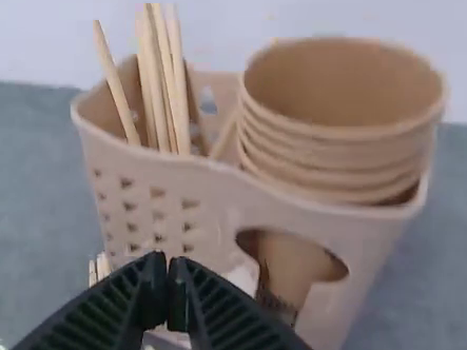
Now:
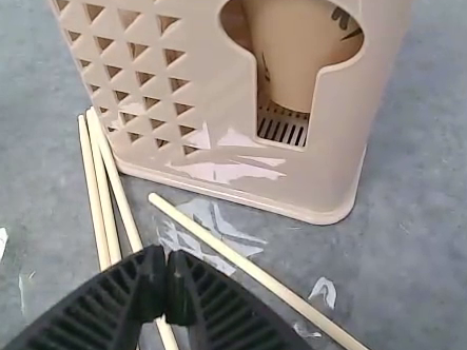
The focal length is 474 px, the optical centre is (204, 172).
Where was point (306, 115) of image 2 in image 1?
[297, 309]
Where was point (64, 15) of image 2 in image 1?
[103, 203]
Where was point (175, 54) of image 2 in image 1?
[191, 247]
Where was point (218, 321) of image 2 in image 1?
on the gripper
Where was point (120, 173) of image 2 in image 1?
hidden
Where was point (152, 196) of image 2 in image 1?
[148, 348]
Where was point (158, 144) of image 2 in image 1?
hidden
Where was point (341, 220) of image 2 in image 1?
out of view
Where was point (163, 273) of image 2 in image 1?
on the gripper
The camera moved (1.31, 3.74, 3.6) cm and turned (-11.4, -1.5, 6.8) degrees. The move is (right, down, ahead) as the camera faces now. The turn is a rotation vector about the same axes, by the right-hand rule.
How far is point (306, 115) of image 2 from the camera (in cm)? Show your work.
In image 1: (297, 309)
Lens distortion: small
With the camera's turn undone = (297, 309) rotated by (11.4, 1.5, -6.8) degrees = (316, 200)
Shift in y = 200 - 115 = 85 px
Pixels from centre = 200 - 172 = 28 px
Depth = (focal length * move down - pixels from centre * move ahead) / shift = (474 * 3.74 - 28 * 3.6) / 85 = (1772.76 - 100.8) / 85 = 1671.96 / 85 = 19.7 cm
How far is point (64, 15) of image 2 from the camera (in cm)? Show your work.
In image 1: (103, 203)
Lens distortion: small
With the camera's turn undone = (103, 203) rotated by (11.4, 1.5, -6.8) degrees = (114, 120)
Shift in y = 120 - 15 = 105 px
Pixels from centre = 120 - 172 = -52 px
Depth = (focal length * move down - pixels from centre * move ahead) / shift = (474 * 3.74 - (-52) * 3.6) / 105 = (1772.76 - (-187.2)) / 105 = 1959.96 / 105 = 18.7 cm
